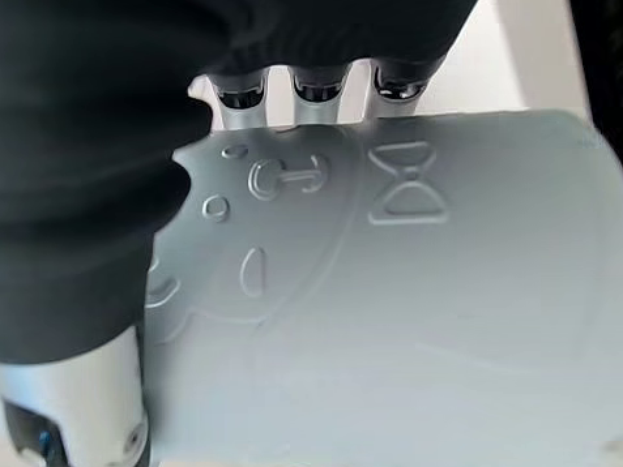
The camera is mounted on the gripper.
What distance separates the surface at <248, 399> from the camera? 0.086 m
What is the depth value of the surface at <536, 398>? 0.084 m
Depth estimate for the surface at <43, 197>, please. 0.047 m
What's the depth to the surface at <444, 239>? 0.088 m
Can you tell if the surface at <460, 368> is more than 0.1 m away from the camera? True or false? False
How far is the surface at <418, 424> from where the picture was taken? 0.088 m
